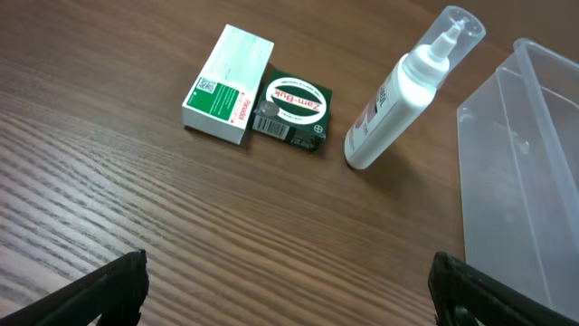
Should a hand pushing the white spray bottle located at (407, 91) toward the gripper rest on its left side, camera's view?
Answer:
no
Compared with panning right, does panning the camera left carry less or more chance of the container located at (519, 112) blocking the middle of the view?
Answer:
less
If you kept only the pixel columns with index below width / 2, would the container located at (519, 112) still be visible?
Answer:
no
